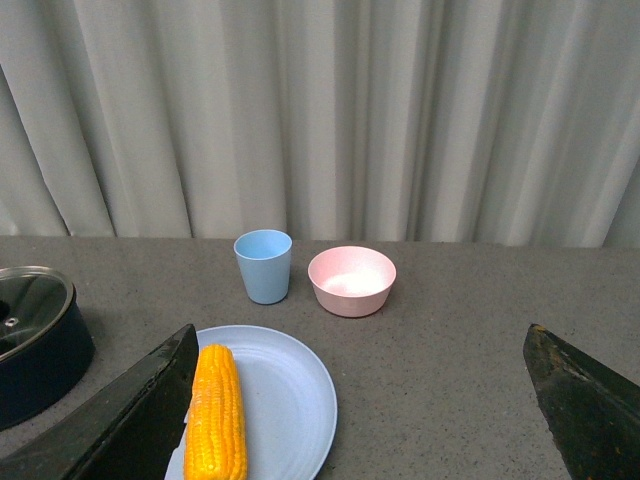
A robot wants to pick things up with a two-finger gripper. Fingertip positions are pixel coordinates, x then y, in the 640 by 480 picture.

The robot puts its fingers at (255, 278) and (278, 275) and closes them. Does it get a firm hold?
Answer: No

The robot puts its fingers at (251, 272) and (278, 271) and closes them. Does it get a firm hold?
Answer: No

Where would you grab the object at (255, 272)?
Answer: [[233, 273], [297, 271]]

